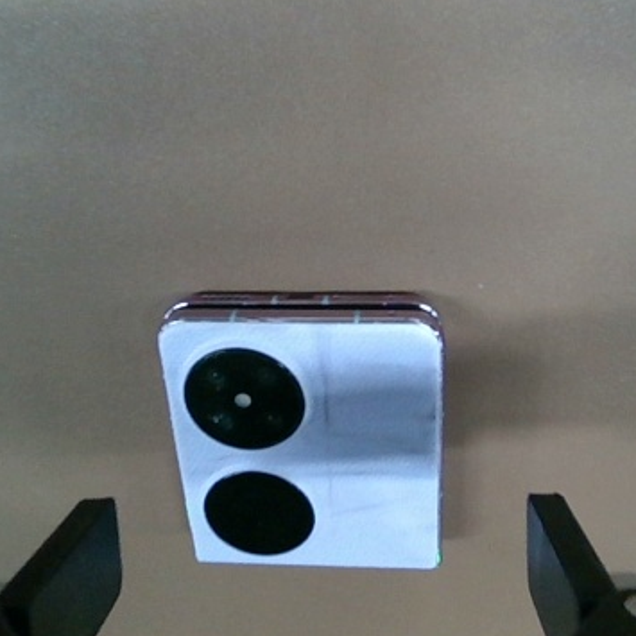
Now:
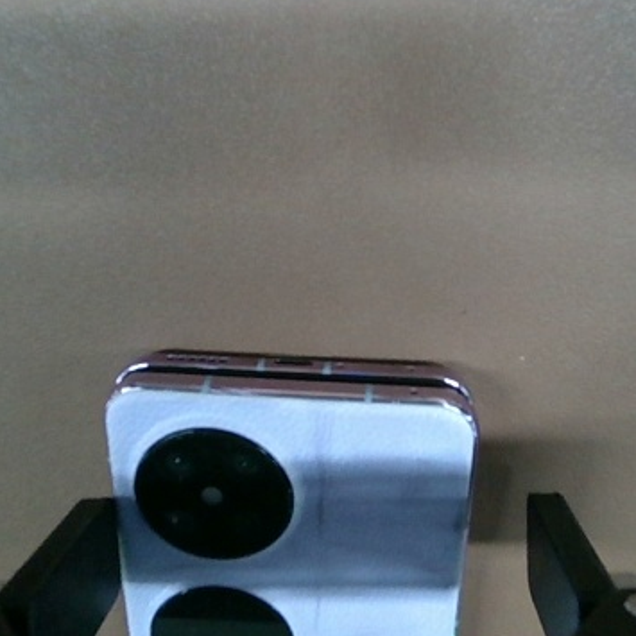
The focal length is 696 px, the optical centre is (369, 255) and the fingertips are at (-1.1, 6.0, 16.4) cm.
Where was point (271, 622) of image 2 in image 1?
[295, 498]
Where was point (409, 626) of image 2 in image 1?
[402, 498]
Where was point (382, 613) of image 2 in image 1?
[380, 488]
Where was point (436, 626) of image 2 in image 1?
[422, 497]
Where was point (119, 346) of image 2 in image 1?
[164, 289]
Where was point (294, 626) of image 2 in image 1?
[313, 501]
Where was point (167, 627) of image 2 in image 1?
[216, 505]
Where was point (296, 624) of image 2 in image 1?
[315, 499]
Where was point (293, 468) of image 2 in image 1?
[303, 376]
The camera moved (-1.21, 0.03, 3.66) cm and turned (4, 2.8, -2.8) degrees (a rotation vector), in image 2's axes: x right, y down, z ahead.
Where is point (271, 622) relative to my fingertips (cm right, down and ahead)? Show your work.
In image 1: (295, 498)
Lens distortion: small
Corrected for the turn = (295, 498) rotated by (-4, -2.8, 2.8) degrees = (244, 551)
Disparity in y = 551 - 622 = -71 px
Pixels from centre = 551 - 255 = 296 px
Depth = (focal length · move down - pixels from centre · move ahead) / disparity = (696 · 0.03 - 296 · 3.66) / (-71) = (20.88 - 1083.36) / (-71) = -1062.48 / (-71) = 15.0 cm
Right of the camera = (x - centre x) · depth / focal length = (271 - 369) · 15.0 / 696 = -2.1 cm
Down from the camera = (y - centre y) · depth / focal length = (622 - 255) · 15.0 / 696 = 7.9 cm
From the fingertips = (right, down, depth) - fingertips = (-2.1, 7.9, 15.0) - (-1.1, 6.0, 16.4) = (-1.0, 1.9, -1.4) cm
Between the fingers? maybe
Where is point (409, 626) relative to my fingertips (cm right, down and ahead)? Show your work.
In image 1: (402, 498)
Lens distortion: small
Corrected for the turn = (402, 498) rotated by (-4, -2.8, 2.8) degrees = (355, 554)
Disparity in y = 554 - 626 = -72 px
Pixels from centre = 554 - 255 = 299 px
Depth = (focal length · move down - pixels from centre · move ahead) / disparity = (696 · 0.03 - 299 · 3.66) / (-72) = (20.88 - 1094.34) / (-72) = -1073.46 / (-72) = 14.9 cm
Right of the camera = (x - centre x) · depth / focal length = (409 - 369) · 14.9 / 696 = 0.9 cm
Down from the camera = (y - centre y) · depth / focal length = (626 - 255) · 14.9 / 696 = 7.9 cm
From the fingertips = (right, down, depth) - fingertips = (0.9, 7.9, 14.9) - (-1.1, 6.0, 16.4) = (2.0, 1.9, -1.5) cm
Between the fingers? no
